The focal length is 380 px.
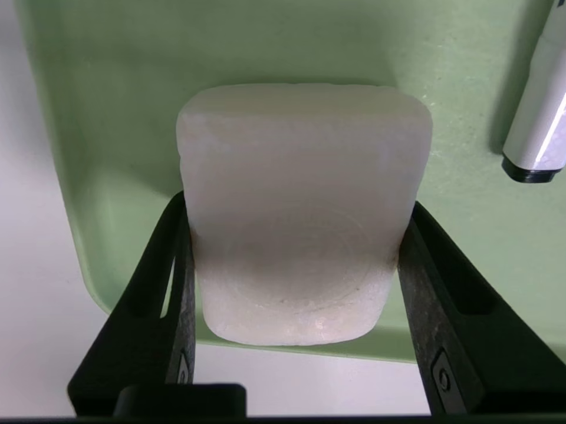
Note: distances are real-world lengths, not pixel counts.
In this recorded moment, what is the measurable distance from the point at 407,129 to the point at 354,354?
110mm

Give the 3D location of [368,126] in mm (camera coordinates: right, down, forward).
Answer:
(21, -21, 93)

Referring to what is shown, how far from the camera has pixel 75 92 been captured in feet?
0.339

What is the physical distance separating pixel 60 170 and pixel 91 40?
39 millimetres

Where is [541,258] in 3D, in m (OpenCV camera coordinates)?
(0.097, 0.017, 0.147)

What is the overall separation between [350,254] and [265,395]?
0.473 feet

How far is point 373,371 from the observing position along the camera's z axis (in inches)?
7.92

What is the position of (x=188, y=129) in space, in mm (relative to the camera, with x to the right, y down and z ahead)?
(-23, -20, 93)

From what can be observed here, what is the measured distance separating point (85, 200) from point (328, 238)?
0.080 m

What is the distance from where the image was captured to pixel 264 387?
212 mm

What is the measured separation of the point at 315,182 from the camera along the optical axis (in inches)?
3.93

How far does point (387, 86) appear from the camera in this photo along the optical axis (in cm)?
10.4

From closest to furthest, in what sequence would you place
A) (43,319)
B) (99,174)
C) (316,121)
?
(316,121) → (99,174) → (43,319)

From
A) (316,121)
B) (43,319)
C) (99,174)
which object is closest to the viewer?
(316,121)

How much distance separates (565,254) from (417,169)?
0.287ft

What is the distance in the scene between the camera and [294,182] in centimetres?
9.9

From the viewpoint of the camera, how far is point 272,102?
0.096 metres

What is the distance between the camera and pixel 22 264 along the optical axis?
14.9 centimetres

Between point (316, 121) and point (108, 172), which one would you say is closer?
point (316, 121)

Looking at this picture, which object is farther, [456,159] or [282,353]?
[282,353]

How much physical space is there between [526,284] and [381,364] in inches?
3.13

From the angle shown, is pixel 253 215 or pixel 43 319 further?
pixel 43 319

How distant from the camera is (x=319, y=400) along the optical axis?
0.729 feet
